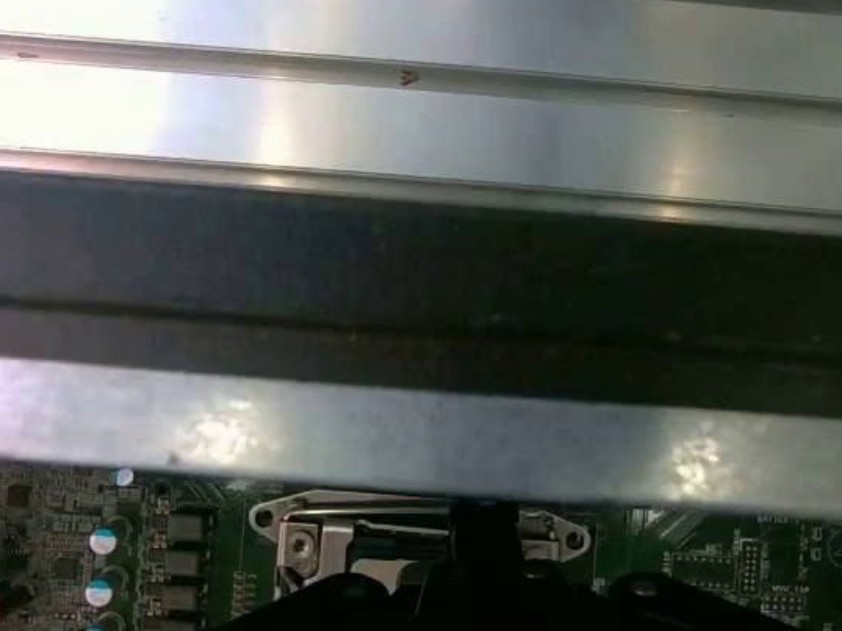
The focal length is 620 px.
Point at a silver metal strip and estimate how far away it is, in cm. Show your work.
Position in the image: (346, 437)
Edges: (442, 491), (449, 394)
Span in the image = sqrt((449 - 442)^2 + (491 - 394)^2) = 97 px
True span: about 2.0 cm
Depth = focal length * true span / span in the image = 620 * 2.0 / 97 = 12.8 cm
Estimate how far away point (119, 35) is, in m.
0.217
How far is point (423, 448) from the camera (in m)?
0.131
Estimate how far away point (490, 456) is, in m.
0.130
